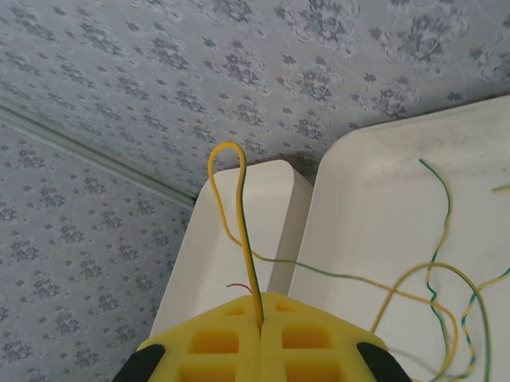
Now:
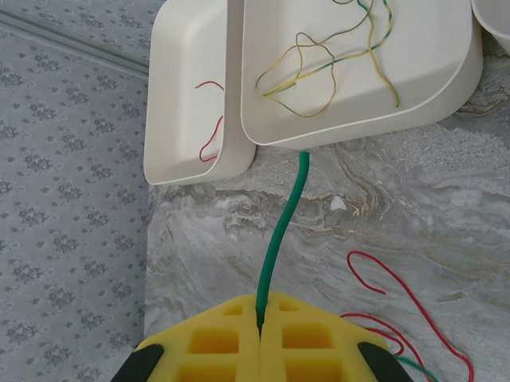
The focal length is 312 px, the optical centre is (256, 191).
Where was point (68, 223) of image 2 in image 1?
[53, 361]
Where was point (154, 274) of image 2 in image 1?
out of view
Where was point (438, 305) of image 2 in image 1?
out of view
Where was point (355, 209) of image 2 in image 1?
out of view
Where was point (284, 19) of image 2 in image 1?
[340, 260]
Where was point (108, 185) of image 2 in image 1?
[111, 318]
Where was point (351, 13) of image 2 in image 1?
[419, 308]
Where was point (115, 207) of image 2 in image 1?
[109, 344]
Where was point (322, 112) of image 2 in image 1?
out of view
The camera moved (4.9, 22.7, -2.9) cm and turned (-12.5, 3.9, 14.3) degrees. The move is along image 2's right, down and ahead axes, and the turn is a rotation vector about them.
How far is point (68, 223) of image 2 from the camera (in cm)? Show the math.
In image 1: (53, 361)
Lens distortion: small
Without the rotation = (53, 361) rotated by (12.5, -3.9, -14.3) degrees = (83, 329)
Parallax in y = 329 − 223 = 106 px
Pixels from centre = 329 − 191 = 138 px
Depth = (focal length × move down − pixels from centre × move ahead) / parallax = (312 × 22.7 − 138 × (-2.9)) / 106 = (7082.4 − (-400.2)) / 106 = 7482.6 / 106 = 70.6 cm
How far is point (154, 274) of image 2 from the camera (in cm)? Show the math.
In image 1: out of view, so can't triangulate
Depth ≈ 70.3 cm
